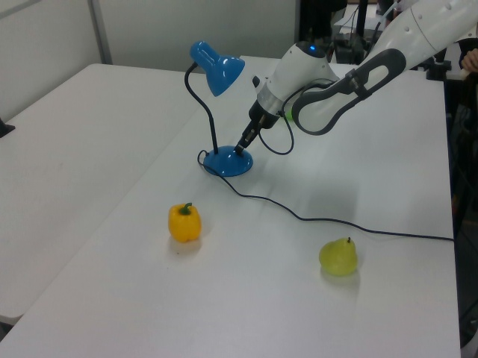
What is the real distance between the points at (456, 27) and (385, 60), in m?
0.14
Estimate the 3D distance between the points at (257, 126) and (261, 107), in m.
0.05
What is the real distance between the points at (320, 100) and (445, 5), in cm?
28.8
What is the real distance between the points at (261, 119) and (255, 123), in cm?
2.1
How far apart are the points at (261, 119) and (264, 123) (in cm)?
1.3
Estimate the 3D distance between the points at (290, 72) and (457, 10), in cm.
35.1
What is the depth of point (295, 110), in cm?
100.4
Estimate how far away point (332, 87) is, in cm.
95.6
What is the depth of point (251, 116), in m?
1.15
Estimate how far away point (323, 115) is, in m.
0.97
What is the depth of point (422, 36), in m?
0.88
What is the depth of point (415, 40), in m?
0.89
